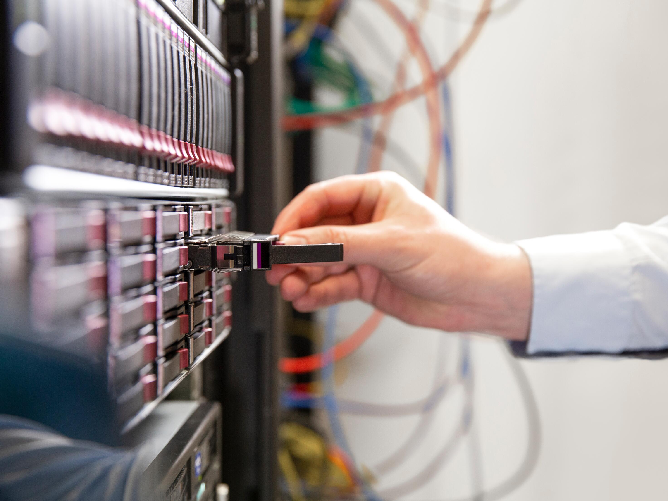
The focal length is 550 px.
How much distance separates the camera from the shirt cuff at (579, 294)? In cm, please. 32.5 cm
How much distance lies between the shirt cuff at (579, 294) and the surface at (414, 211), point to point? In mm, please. 115 mm
